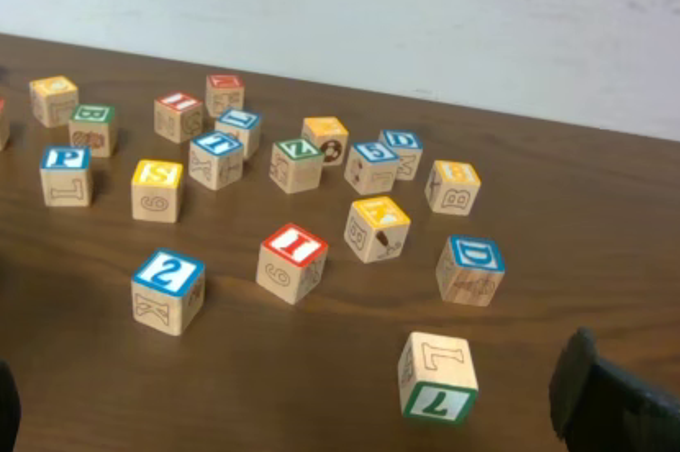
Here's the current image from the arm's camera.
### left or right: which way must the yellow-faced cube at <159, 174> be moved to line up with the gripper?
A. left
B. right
B.

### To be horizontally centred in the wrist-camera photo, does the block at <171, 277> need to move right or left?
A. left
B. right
B.

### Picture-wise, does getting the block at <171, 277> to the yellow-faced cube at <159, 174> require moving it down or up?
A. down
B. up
B.

